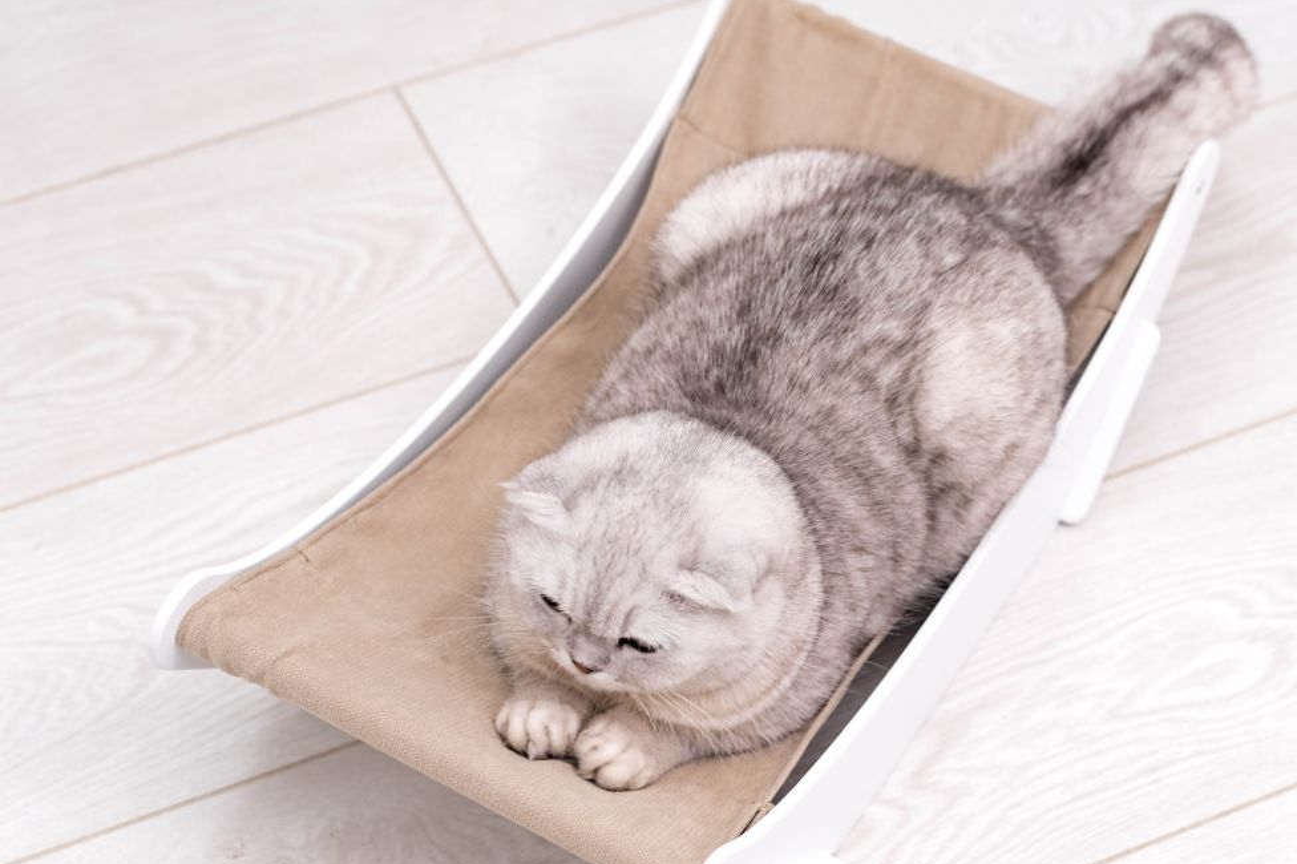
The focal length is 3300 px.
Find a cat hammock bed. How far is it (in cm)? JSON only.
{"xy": [526, 391], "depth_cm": 130.2}
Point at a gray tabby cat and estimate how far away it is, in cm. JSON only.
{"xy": [819, 419], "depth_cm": 122.9}
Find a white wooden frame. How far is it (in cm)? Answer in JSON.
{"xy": [941, 634], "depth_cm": 123.8}
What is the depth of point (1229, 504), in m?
1.358
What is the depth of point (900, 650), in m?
1.267
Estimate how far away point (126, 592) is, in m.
1.318
